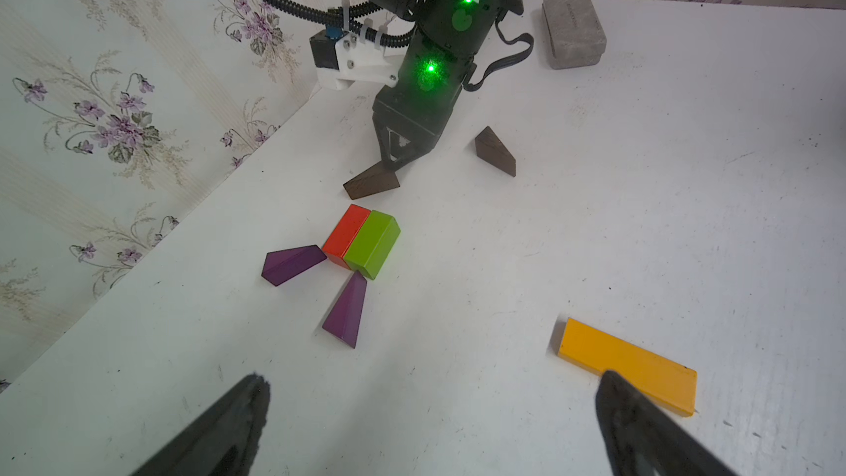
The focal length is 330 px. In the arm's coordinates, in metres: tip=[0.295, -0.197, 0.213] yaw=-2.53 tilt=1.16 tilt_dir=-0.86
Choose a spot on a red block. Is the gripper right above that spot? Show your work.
Red block: at (343, 235)
Spot straight below the gripper: (495, 449)
Gap right in the picture: about -0.135 m
Gap up in the picture: about 0.177 m
Picture right, in the arm's axes = (cos(yaw), sin(yaw)) = (cos(-2.53), sin(-2.53)) = (-0.819, -0.574)
Picture up, in the arm's axes = (-sin(yaw), cos(yaw)) = (0.574, -0.819)
Move = gap right * picture right + gap up * picture up = -0.135 * (-0.819, -0.574) + 0.177 * (0.574, -0.819) = (0.212, -0.067) m
Goal = tip + move = (0.295, -0.197) + (0.212, -0.067) = (0.507, -0.264) m
Length of the move = sqrt(0.212^2 + (-0.067)^2) = 0.222 m
Lined up (within 0.02 m)? 0.222 >= 0.02, so no
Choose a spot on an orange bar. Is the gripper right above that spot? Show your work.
Orange bar: at (590, 348)
Spot straight below the gripper: (495, 449)
Gap right in the picture: about 0.084 m
Gap up in the picture: about 0.059 m
Picture right, in the arm's axes = (cos(yaw), sin(yaw)) = (cos(-2.53), sin(-2.53)) = (-0.819, -0.574)
Picture up, in the arm's axes = (-sin(yaw), cos(yaw)) = (0.574, -0.819)
Move = gap right * picture right + gap up * picture up = 0.084 * (-0.819, -0.574) + 0.059 * (0.574, -0.819) = (-0.035, -0.097) m
Goal = tip + move = (0.295, -0.197) + (-0.035, -0.097) = (0.260, -0.294) m
Length of the move = sqrt((-0.035)^2 + (-0.097)^2) = 0.103 m
Lined up (within 0.02 m)? 0.103 >= 0.02, so no
